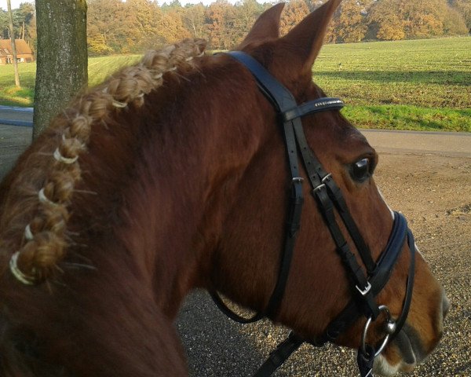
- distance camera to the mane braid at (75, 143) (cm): 118.3
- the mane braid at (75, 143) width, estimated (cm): 7.0
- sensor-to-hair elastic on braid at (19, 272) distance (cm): 108.2
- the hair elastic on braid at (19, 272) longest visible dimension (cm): 4.9
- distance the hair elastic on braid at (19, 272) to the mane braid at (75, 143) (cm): 23.7
